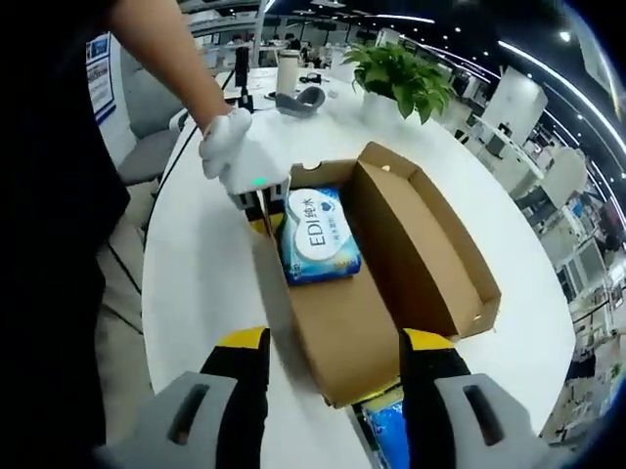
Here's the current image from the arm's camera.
Which direction should the potted plant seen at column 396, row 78 be pushed, away from the camera or toward the camera, so it ends up the same distance from the lens as the soft blue-and-white wipes pack? Format: JSON
Answer: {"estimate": "toward the camera"}
If the two were slid sideways, each keeping its distance from the camera, until they overlapped in the picture, which of the soft blue-and-white wipes pack or the potted plant would be on top? Format: JSON
Answer: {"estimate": "the soft blue-and-white wipes pack"}
If you were moving the box seen at column 424, row 278 instead, would you move it left or right, as the camera sees it, to put it dead centre? Format: JSON
Answer: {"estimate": "left"}
